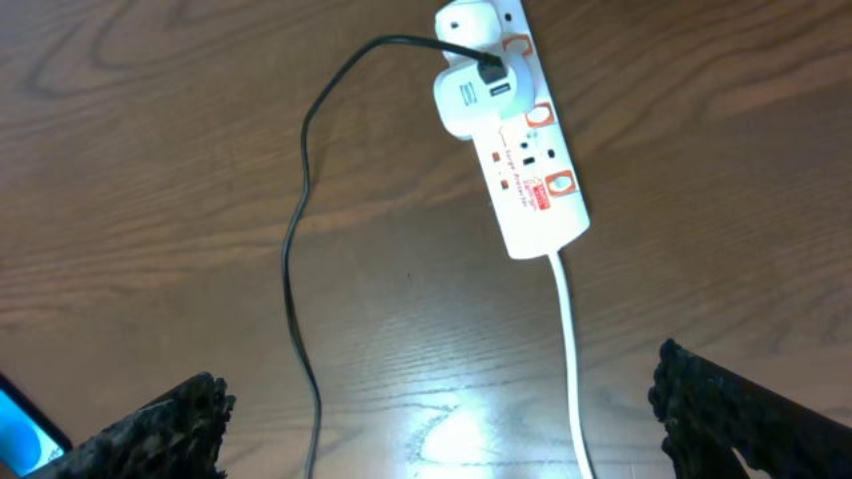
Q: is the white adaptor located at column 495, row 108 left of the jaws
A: nope
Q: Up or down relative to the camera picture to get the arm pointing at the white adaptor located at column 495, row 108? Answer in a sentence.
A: For the jaws to point directly at the white adaptor located at column 495, row 108, the camera frame direction is up.
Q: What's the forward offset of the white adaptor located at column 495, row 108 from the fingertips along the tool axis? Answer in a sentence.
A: The remaining forward travel before the fingers are even with the white adaptor located at column 495, row 108 is 23.6 centimeters.
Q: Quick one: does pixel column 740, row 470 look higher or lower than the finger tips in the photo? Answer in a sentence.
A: Pixel column 740, row 470 is lower in the photo.
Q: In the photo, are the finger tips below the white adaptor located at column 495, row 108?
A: Yep.
